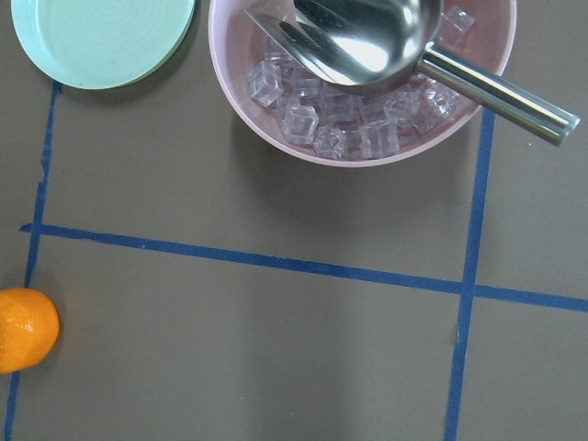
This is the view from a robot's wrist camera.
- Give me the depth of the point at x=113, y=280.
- about 40.2 cm
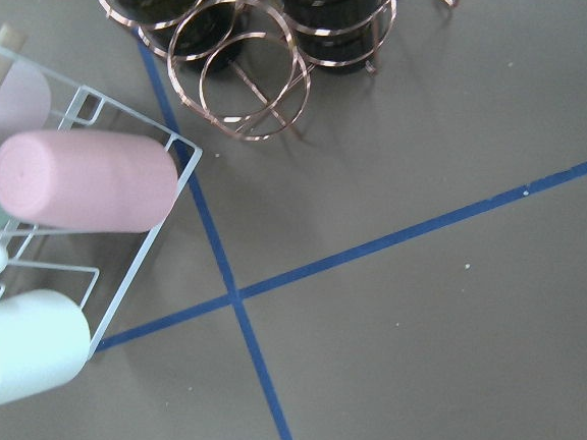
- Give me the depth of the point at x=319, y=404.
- about 40.5 cm
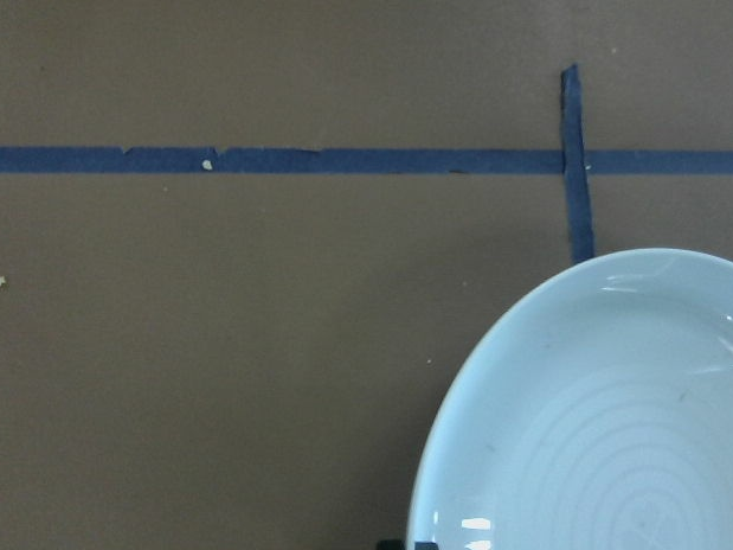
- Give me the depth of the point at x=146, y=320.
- about 18.7 cm
